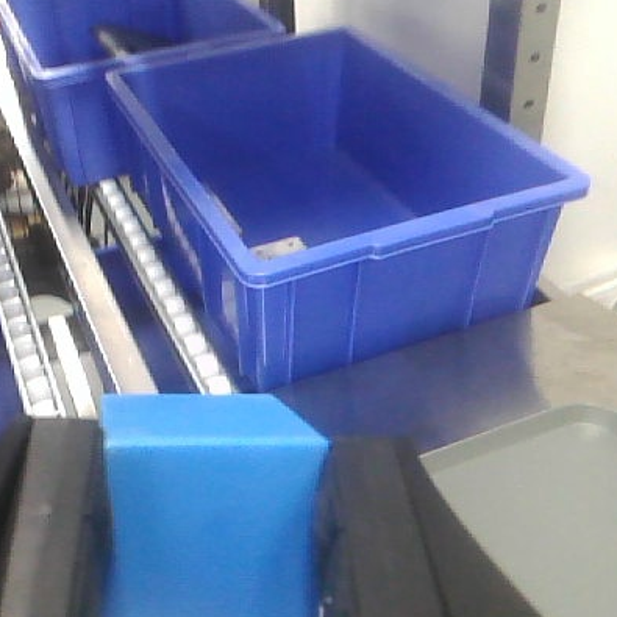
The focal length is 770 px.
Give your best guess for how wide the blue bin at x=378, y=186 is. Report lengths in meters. 0.384 m.
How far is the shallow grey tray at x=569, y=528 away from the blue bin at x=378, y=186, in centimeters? 54.9 cm.
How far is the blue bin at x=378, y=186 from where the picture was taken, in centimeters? 100.2 cm.
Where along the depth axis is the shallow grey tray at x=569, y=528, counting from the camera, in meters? 0.553 m.
